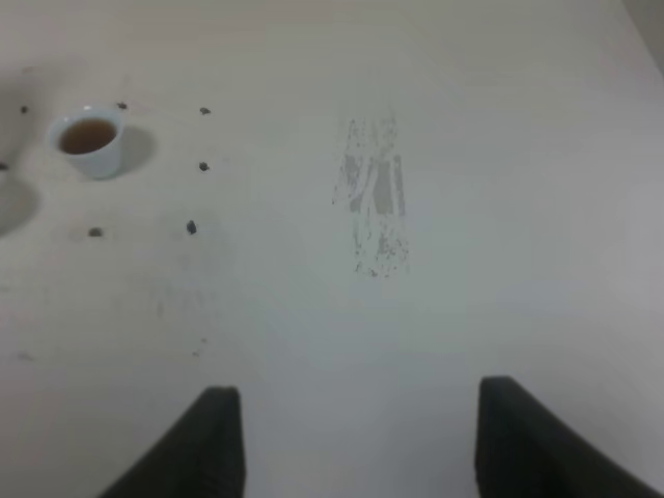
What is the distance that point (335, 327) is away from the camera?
41.5 centimetres

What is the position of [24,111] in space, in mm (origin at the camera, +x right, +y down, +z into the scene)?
(-270, -125, 557)

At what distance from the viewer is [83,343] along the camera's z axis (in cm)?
41.1

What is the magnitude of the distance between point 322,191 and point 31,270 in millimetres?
219

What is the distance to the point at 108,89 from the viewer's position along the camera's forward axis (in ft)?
1.883

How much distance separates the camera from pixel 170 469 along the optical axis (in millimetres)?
85

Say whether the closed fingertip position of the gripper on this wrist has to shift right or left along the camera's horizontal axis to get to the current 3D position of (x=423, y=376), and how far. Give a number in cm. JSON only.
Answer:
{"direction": "right", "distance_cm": 5.4}

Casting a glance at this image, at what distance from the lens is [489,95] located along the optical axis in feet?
1.829

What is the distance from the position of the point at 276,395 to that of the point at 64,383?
13.3 cm

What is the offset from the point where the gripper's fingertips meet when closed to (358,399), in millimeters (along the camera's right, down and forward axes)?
(13, 59, 263)

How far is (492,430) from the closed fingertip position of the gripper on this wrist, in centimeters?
2.6

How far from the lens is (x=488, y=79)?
1.876ft

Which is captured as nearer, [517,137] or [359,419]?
[359,419]

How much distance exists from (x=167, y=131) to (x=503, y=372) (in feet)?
1.111

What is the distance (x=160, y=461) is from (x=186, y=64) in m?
0.560

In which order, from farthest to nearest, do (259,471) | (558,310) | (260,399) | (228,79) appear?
(228,79) → (558,310) → (260,399) → (259,471)

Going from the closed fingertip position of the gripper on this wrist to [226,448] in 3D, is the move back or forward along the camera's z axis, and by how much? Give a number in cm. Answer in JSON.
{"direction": "back", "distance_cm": 2.0}

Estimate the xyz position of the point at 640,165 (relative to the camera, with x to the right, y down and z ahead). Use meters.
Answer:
(0.246, -0.070, 0.500)

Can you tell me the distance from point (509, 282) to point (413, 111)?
0.190 meters

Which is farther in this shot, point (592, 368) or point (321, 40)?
point (321, 40)

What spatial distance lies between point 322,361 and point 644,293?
0.224m

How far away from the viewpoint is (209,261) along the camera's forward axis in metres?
0.451

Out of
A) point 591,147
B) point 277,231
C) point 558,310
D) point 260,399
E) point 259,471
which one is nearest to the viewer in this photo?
point 259,471

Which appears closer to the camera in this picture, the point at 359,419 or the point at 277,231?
the point at 359,419

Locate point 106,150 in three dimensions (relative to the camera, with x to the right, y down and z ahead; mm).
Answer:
(-169, -77, 477)

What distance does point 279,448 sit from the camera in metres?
0.365

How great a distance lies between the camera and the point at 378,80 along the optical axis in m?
0.575
